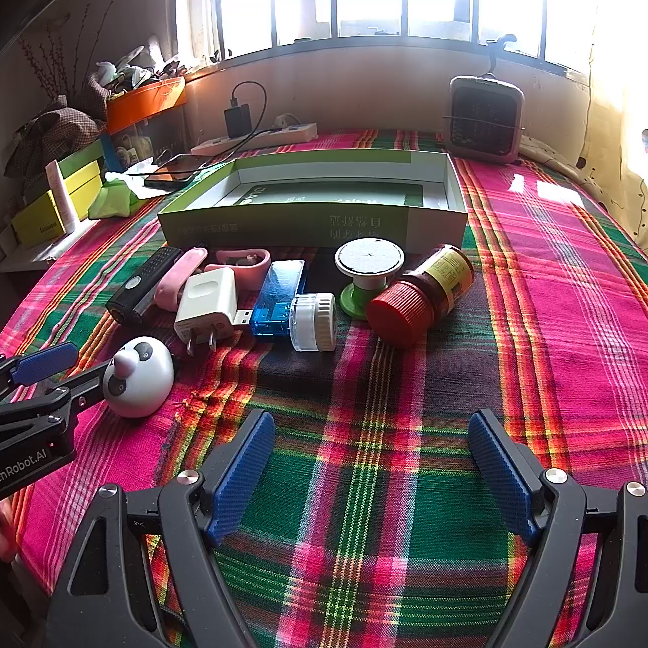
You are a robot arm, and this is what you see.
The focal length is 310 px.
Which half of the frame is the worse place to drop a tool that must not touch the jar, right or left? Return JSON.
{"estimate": "right"}
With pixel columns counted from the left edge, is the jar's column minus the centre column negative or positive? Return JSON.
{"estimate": "positive"}
